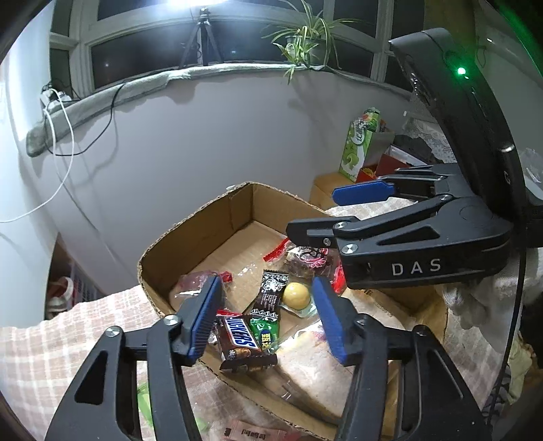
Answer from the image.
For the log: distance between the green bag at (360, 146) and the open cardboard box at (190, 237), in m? Roughly 0.759 meters.
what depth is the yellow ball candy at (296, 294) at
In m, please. Roughly 0.188 meters.
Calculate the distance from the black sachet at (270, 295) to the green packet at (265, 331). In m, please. Roughly 0.035 meters.
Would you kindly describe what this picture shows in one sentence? Black robotic grippers are positioned around an open cardboard box holding colourful small packets on a checked cloth, with a grey wall and dark windows behind.
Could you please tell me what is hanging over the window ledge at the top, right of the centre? A green leafy plant
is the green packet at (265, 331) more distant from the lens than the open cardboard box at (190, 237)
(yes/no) No.
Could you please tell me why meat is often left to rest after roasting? Resting lets the juices settle back into the meat, so less is lost when it is cut.
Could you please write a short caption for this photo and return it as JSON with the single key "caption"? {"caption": "A black robot gripper reaches toward an open cardboard box of small wrapped items on a table"}
